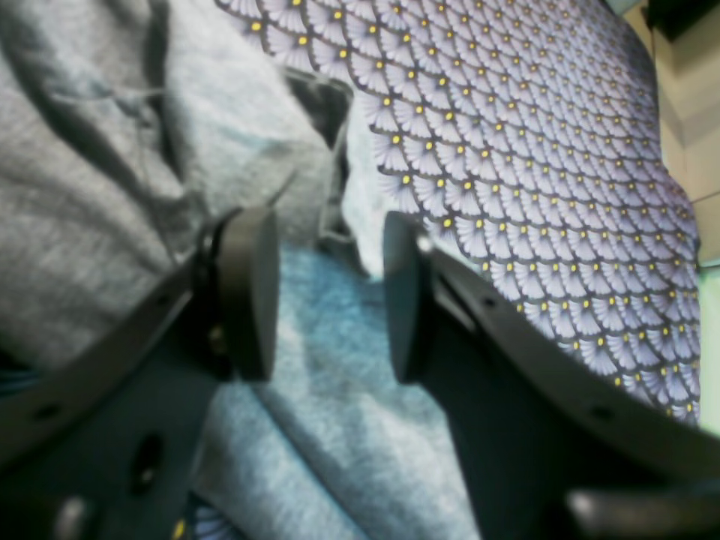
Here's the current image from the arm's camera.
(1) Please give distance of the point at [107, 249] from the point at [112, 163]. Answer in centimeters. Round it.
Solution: The Euclidean distance from the point at [107, 249] to the point at [112, 163] measures 3 centimeters.
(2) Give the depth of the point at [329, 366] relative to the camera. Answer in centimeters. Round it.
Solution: The distance between the lens and the point at [329, 366] is 15 centimeters.
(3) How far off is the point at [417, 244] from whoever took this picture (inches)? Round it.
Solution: The point at [417, 244] has a depth from the camera of 4 inches.
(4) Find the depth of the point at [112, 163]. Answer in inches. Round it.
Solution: The point at [112, 163] has a depth from the camera of 5 inches.
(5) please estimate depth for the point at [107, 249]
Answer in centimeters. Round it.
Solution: Seen from the camera, the point at [107, 249] lies at a depth of 12 centimeters.
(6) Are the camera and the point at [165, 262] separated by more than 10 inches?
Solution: no
